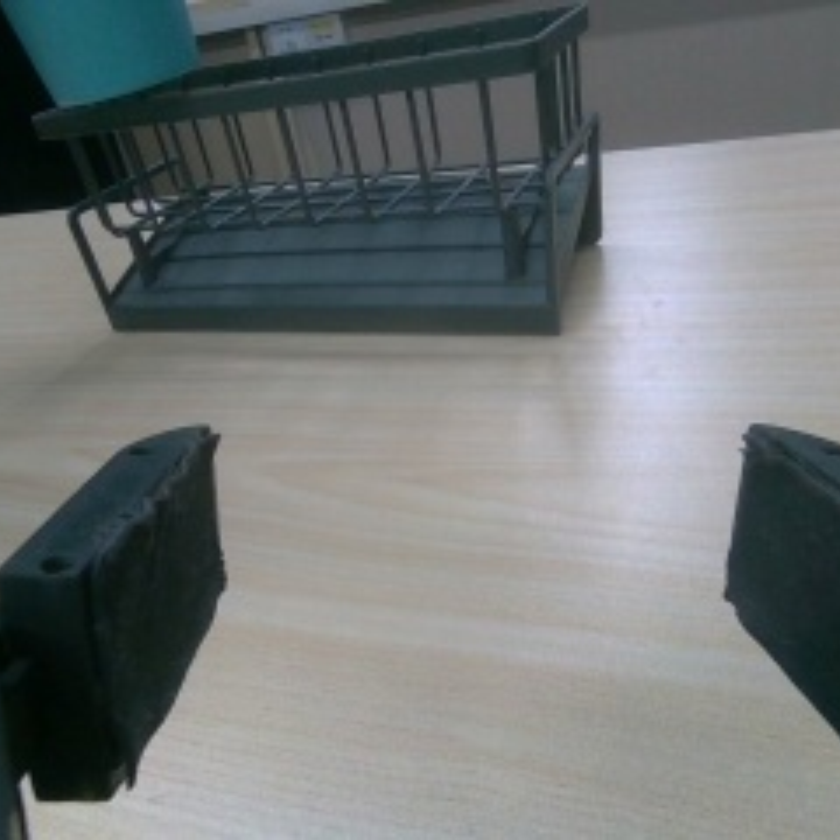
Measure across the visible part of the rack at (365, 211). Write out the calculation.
True size ≈ 12.9 cm
Opposite edges: (308, 53), (356, 329)
Apparent size = sqrt((356 - 308)^2 + (329 - 53)^2) = 280 px
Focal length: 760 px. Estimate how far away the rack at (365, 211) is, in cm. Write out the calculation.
Distance from the camera = focal length * true size / apparent size = 760 * 12.9 / 280 = 35.0 cm
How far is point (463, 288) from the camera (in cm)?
30.7
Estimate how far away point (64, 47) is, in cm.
29.2
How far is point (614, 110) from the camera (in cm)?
153.3
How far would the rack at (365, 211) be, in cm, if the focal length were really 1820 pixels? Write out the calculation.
Distance from the camera = focal length * true size / apparent size = 1820 * 12.9 / 280 = 83.8 cm
